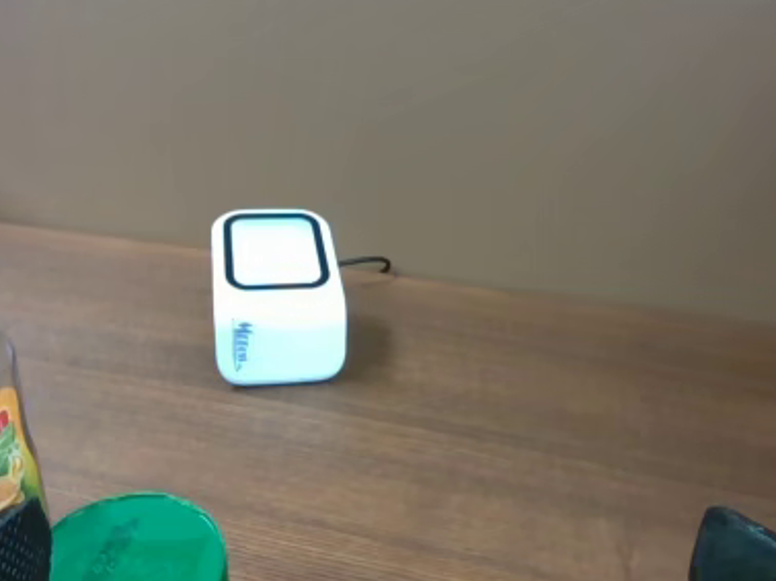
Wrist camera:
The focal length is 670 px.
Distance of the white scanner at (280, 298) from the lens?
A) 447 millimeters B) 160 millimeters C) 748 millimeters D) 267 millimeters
A)
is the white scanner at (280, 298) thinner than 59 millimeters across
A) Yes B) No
B)
